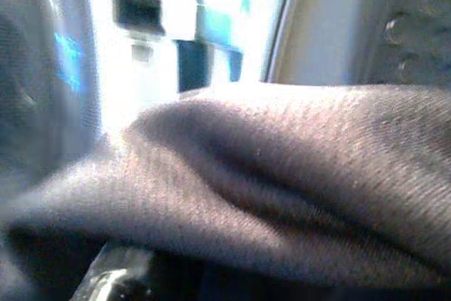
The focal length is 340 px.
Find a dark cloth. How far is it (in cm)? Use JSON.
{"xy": [366, 185], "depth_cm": 5.0}
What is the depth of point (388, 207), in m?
0.050
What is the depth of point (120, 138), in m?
0.063
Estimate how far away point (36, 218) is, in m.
0.062
